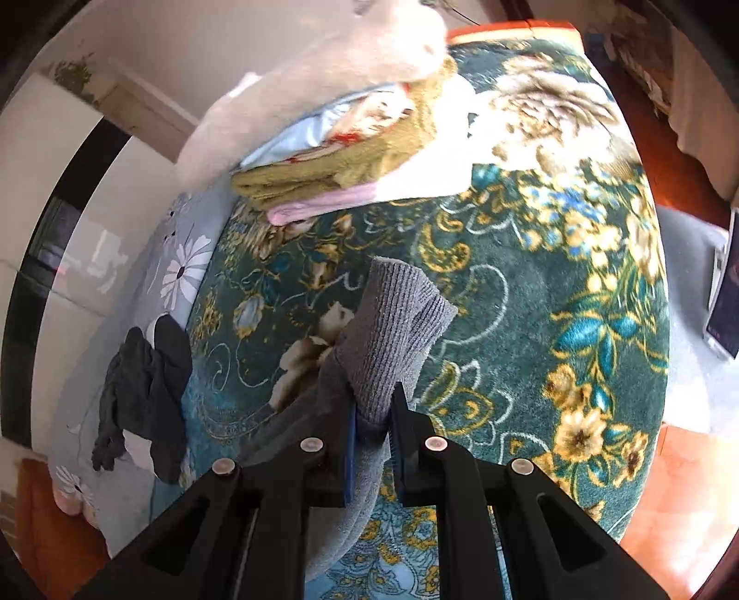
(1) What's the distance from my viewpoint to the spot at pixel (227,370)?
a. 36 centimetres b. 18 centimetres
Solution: a. 36 centimetres
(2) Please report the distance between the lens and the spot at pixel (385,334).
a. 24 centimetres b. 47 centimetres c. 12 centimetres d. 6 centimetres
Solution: c. 12 centimetres
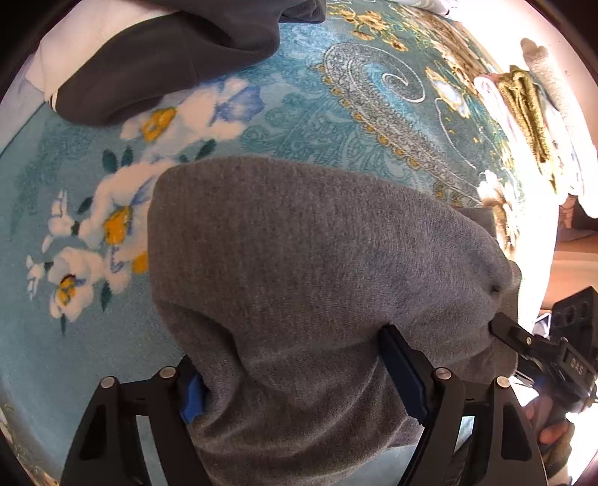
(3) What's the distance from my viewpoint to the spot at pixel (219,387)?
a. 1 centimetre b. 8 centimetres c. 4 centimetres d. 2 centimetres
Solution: b. 8 centimetres
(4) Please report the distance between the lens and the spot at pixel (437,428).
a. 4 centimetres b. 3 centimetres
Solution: a. 4 centimetres
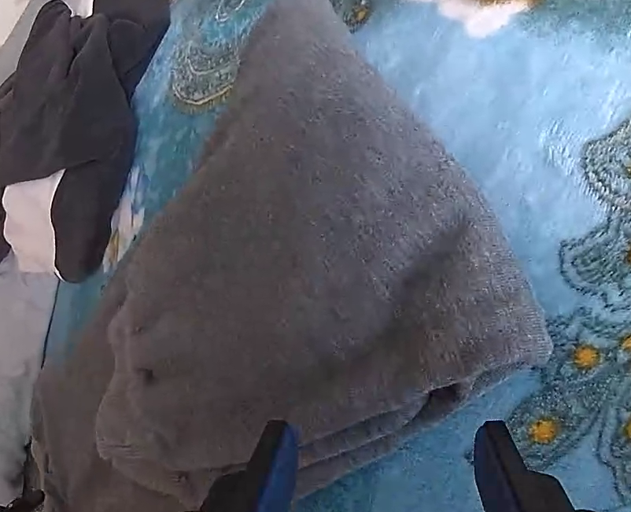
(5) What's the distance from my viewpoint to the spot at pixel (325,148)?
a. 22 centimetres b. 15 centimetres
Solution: b. 15 centimetres
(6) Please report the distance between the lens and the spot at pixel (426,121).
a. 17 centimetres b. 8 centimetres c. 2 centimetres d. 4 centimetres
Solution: a. 17 centimetres
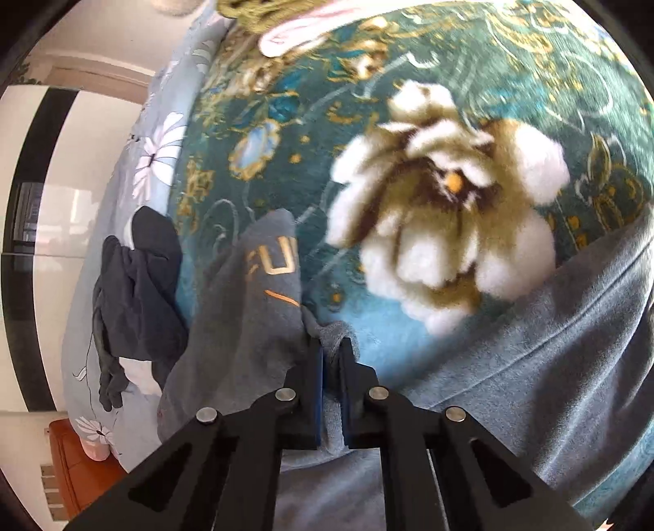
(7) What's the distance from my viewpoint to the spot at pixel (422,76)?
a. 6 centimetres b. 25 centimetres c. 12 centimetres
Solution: c. 12 centimetres
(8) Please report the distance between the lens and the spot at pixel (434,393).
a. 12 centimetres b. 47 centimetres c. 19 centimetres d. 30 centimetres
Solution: a. 12 centimetres
